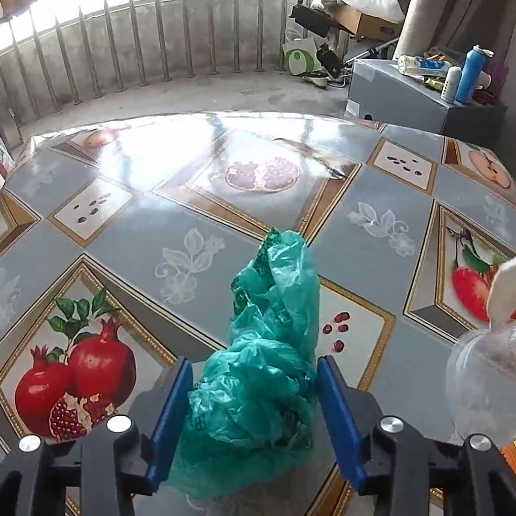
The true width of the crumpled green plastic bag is 3.8 cm.
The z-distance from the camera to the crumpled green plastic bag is 10.0 cm.
